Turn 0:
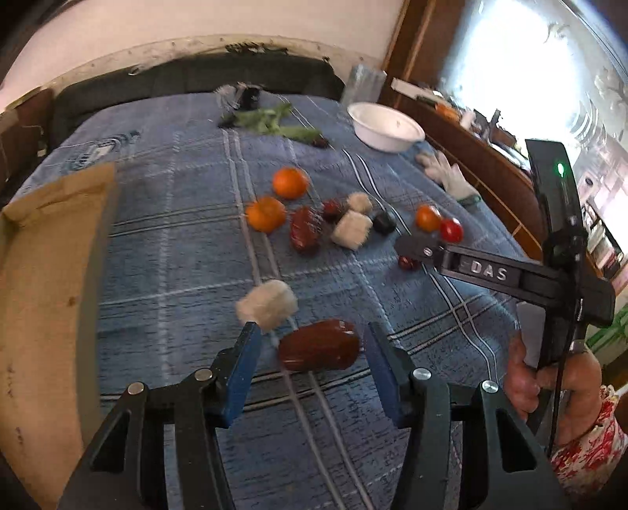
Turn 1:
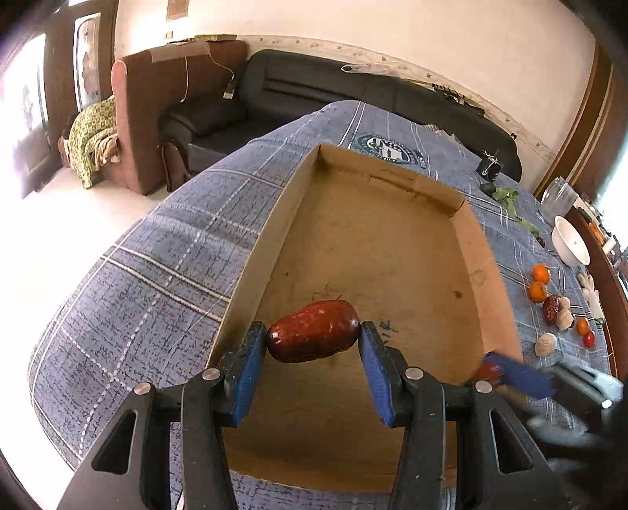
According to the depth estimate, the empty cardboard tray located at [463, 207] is 27 cm from the camera.
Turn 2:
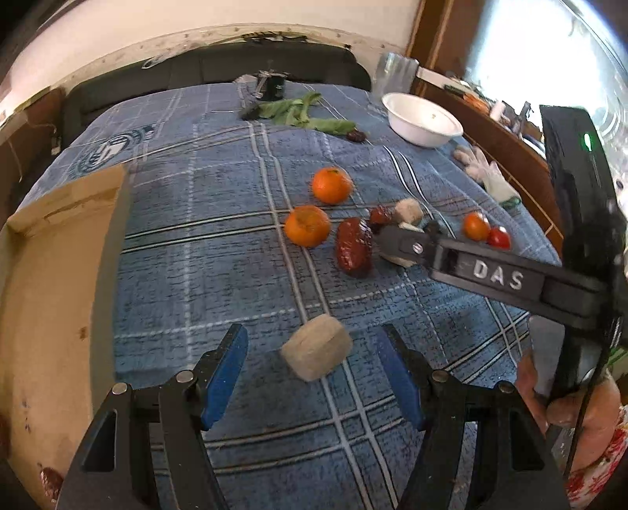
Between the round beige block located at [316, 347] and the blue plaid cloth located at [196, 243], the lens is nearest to the round beige block.
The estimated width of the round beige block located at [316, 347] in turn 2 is 3 cm.
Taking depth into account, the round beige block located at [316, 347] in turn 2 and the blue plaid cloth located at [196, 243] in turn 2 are 12 cm apart.
